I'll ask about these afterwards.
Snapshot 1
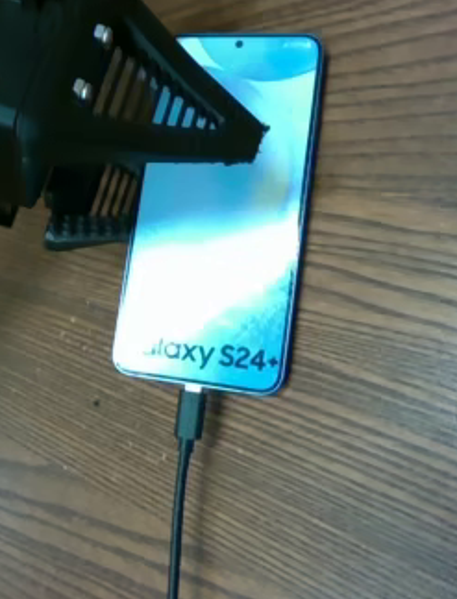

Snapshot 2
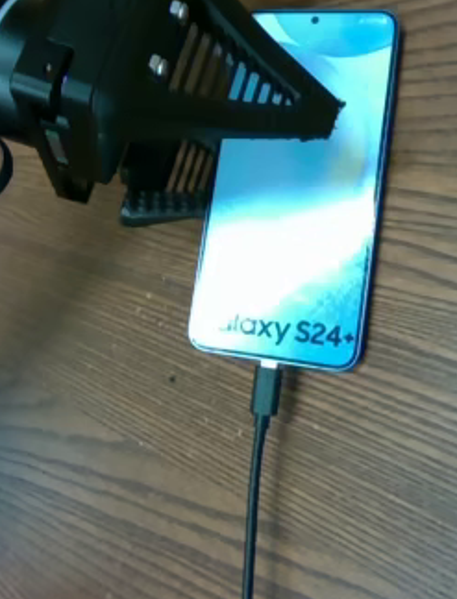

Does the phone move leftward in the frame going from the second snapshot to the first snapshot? Yes.
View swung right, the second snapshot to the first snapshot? Yes.
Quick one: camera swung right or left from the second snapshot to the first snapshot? Right.
